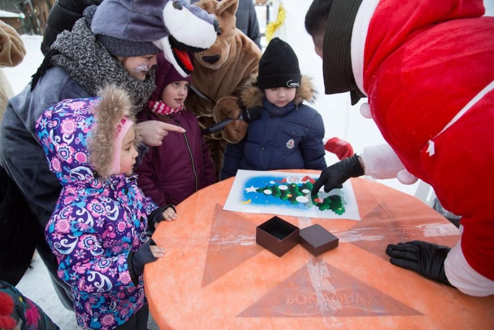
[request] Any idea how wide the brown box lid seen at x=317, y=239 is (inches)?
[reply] 3.5 in
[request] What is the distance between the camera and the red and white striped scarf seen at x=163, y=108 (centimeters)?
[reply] 147.8 cm
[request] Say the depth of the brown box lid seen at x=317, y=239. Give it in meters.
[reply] 0.981 m
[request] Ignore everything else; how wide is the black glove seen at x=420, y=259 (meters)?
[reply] 0.089 m
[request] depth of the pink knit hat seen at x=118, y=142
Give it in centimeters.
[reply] 105.3 cm
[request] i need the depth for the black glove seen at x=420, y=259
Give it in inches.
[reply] 36.1 in
